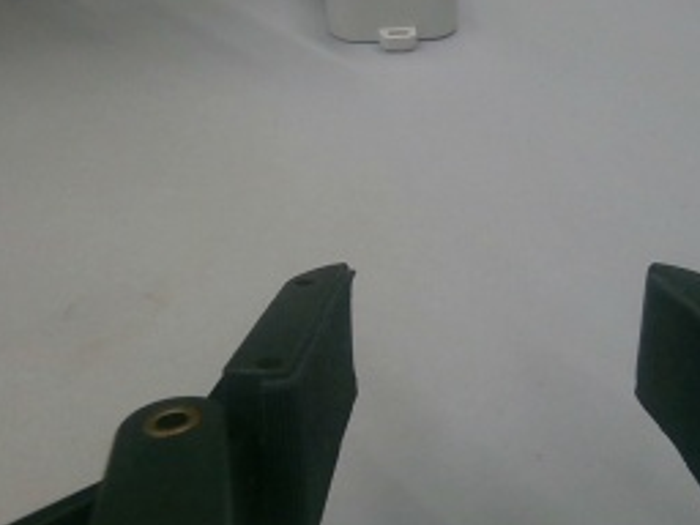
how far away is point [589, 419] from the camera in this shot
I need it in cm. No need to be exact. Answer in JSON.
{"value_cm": 15}
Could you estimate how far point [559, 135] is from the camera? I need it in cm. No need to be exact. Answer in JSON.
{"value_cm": 25}
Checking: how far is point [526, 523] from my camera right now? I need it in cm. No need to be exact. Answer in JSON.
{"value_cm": 14}
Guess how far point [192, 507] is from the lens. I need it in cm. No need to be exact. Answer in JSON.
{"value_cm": 6}
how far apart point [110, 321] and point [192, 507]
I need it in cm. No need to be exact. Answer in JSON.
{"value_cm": 14}
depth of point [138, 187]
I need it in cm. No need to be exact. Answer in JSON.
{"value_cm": 23}
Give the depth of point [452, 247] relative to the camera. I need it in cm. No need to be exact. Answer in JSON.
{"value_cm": 20}
